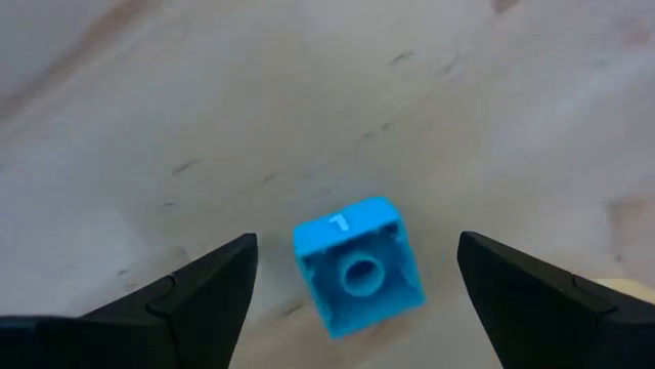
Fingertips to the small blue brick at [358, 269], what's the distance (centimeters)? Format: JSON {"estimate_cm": 0.9}
